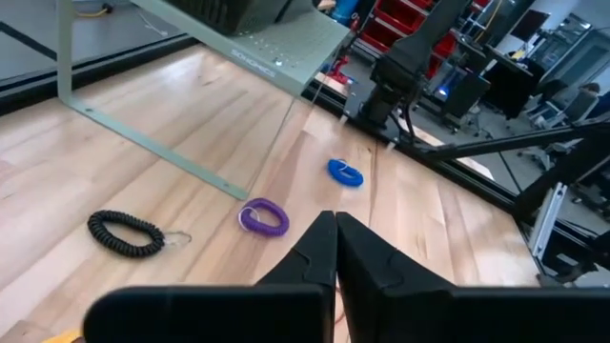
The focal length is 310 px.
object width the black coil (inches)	1.3
